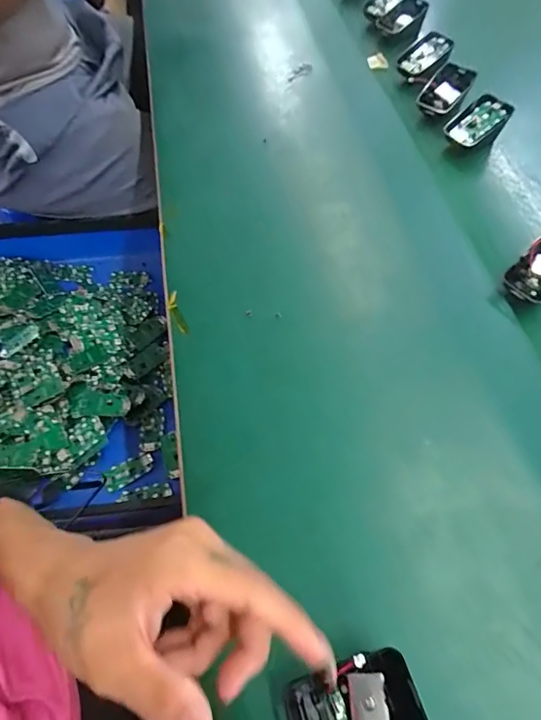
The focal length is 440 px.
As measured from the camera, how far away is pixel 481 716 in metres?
0.247

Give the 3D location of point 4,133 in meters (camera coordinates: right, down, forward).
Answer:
(-0.361, -0.307, 0.601)

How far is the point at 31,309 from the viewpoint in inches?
26.29

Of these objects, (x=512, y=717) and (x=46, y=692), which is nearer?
(x=512, y=717)

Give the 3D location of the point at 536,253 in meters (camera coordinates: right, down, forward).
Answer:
(0.236, -0.094, 0.392)

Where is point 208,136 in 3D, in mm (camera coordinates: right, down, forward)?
(-75, -271, 536)

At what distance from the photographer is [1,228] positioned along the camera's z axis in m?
0.674

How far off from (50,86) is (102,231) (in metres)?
0.203

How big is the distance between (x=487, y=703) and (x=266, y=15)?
0.902 m

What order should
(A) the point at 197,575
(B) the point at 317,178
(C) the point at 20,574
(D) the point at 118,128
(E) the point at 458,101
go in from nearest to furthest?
(A) the point at 197,575 → (C) the point at 20,574 → (B) the point at 317,178 → (E) the point at 458,101 → (D) the point at 118,128

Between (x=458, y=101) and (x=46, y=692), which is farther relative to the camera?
(x=458, y=101)

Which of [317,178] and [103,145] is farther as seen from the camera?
[103,145]

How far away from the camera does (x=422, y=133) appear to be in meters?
0.538

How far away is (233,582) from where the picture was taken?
19.8cm

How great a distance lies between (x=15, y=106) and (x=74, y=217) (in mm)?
162

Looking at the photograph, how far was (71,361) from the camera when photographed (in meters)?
0.628

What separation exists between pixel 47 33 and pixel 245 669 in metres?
0.793

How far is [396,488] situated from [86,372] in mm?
461

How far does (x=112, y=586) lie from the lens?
0.203 meters

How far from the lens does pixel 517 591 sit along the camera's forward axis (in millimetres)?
277

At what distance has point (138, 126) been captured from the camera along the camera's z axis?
2.071ft

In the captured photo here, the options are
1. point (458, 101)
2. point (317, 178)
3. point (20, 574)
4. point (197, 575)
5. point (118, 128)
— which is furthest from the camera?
point (118, 128)

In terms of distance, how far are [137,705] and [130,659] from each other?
0.65 inches
